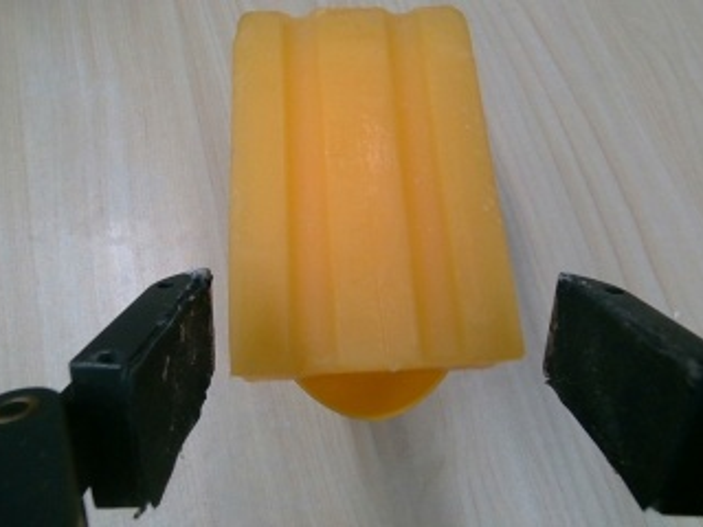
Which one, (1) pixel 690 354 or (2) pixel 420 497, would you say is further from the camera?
(2) pixel 420 497

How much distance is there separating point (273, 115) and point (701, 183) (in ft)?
0.683

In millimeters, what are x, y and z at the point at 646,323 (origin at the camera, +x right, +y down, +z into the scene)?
(46, 9, 76)

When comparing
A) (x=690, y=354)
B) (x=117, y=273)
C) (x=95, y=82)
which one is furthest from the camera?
(x=95, y=82)

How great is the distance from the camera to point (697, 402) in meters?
0.065

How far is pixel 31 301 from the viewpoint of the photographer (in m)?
0.199

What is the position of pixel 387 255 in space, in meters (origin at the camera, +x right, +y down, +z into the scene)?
(0.009, -0.002, 0.123)

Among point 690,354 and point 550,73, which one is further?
point 550,73

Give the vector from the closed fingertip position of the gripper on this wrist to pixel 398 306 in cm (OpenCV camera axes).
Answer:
(0.7, 0.4, 0.7)

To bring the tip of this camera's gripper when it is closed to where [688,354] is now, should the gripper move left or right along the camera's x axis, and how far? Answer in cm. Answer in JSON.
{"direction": "right", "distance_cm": 4.2}

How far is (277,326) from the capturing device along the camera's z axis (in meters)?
0.117

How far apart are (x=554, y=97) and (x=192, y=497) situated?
0.796 ft

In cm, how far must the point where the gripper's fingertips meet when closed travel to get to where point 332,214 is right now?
2.6

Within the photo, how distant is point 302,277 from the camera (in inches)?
4.81

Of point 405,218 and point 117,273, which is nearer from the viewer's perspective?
point 405,218

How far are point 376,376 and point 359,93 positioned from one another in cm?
8.1

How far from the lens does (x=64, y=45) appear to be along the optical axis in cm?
23.9

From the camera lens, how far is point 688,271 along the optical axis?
215 mm

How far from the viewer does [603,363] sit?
0.271ft

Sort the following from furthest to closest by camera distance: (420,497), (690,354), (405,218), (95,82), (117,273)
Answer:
(95,82)
(117,273)
(420,497)
(405,218)
(690,354)

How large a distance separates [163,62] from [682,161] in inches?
10.15

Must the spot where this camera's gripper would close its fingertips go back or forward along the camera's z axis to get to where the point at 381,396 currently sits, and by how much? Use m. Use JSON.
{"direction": "forward", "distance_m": 0.026}

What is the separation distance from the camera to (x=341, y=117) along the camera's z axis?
0.134m

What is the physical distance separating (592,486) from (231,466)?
0.140m

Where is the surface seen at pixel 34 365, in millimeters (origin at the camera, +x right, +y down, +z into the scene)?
(-131, 42, 191)

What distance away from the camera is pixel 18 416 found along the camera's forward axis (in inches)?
2.35

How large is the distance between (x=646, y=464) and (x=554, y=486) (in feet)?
0.433
